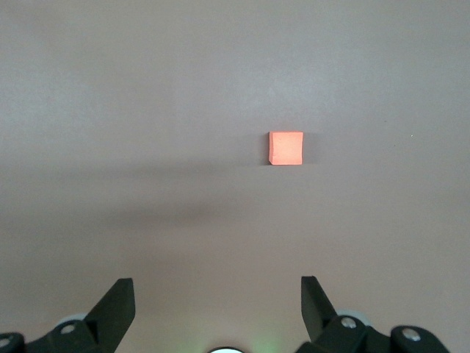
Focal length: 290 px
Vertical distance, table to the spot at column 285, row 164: 1 inch
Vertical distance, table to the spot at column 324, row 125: 0 inches
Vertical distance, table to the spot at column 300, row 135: 1 inch
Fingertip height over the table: 18 inches
